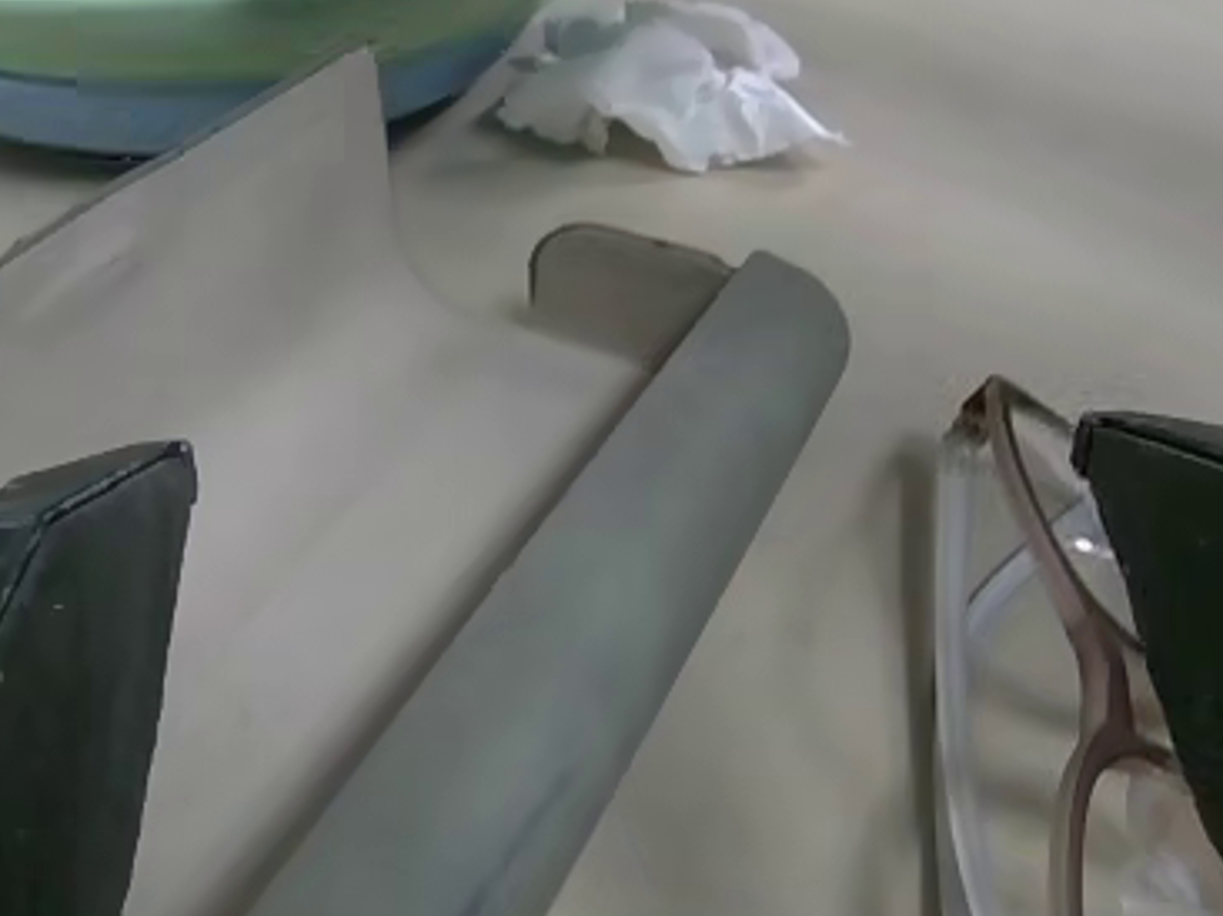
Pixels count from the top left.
1. Sanity check: how long is the tissue really in centimeters? A rough figure will do. Leave out the unit.
6
2. I want to know how far the tissue is from the camera. In centimeters, please. A rough figure will do. Leave out the unit.
30
